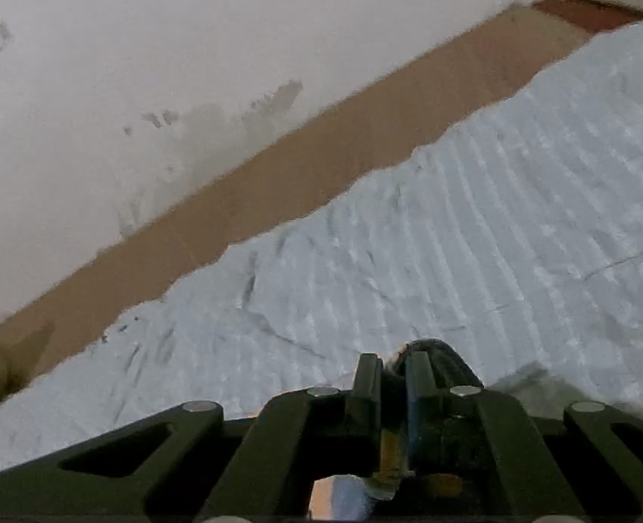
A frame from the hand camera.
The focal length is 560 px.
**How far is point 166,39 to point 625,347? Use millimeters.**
1358 millimetres

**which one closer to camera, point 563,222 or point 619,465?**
point 619,465

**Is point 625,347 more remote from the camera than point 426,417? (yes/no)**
yes

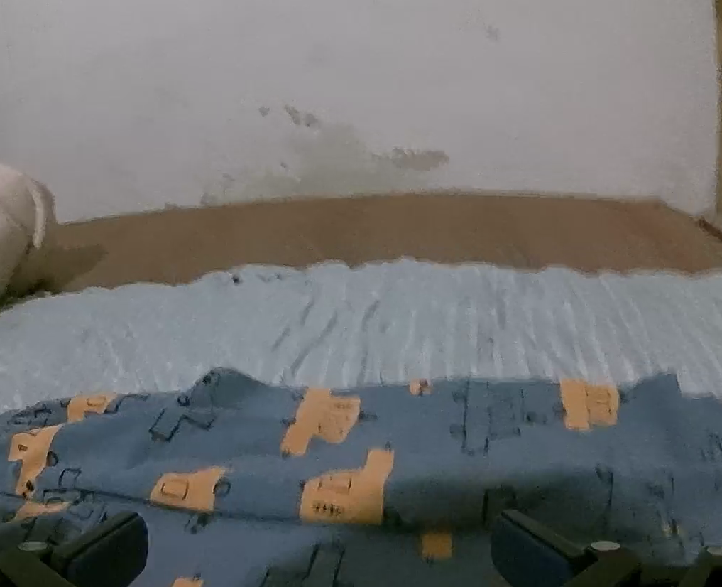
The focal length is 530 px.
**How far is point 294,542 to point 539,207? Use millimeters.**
1064 millimetres

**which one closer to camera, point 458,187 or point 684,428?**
point 684,428

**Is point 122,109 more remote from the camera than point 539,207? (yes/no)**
yes

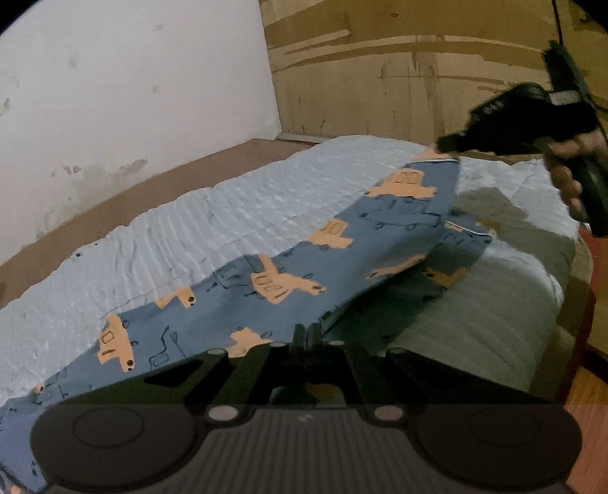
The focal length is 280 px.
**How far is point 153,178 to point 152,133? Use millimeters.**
219 millimetres

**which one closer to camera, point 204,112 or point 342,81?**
point 342,81

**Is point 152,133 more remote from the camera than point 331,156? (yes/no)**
yes

